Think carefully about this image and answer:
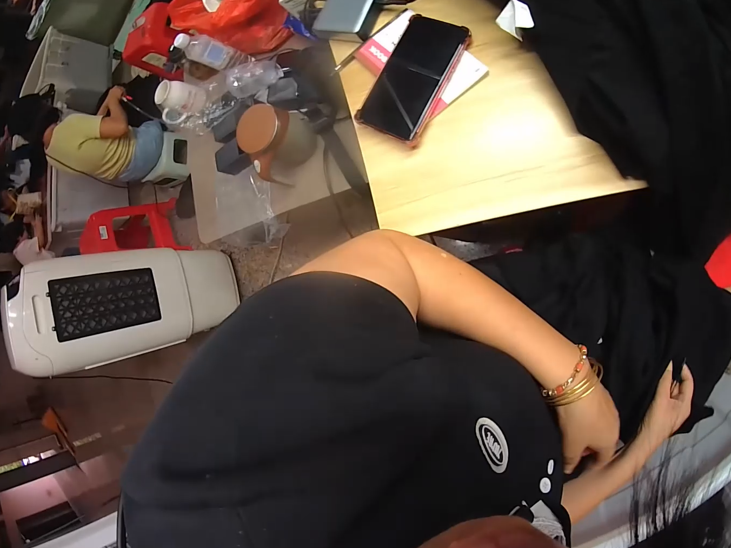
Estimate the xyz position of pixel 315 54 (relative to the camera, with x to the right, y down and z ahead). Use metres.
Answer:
(-0.078, -0.411, 0.518)

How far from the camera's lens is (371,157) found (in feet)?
1.211

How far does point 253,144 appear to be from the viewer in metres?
0.496

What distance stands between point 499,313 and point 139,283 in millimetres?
1063

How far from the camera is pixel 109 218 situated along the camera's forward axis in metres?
1.187

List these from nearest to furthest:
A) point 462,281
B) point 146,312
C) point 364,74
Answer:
point 462,281 → point 364,74 → point 146,312

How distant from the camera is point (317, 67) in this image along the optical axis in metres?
0.517

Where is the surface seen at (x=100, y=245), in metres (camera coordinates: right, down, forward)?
(-1.163, -0.144, 1.129)

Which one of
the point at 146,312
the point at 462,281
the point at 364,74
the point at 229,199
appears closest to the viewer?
the point at 462,281

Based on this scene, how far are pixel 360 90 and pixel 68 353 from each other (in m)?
0.968

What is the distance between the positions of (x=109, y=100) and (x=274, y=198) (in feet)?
3.835

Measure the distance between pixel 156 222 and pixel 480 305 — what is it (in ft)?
5.362

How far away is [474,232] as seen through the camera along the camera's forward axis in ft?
3.242

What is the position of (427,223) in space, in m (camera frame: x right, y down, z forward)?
(0.067, -0.054, 0.350)

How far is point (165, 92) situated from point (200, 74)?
0.404ft

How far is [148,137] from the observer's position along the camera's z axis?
1173 millimetres

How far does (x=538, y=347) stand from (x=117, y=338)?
1.066 m

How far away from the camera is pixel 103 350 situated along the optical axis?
0.742 m

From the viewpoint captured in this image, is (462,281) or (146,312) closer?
(462,281)

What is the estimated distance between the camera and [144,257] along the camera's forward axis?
95.5 cm

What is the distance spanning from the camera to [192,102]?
688mm

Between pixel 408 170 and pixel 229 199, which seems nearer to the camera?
pixel 408 170
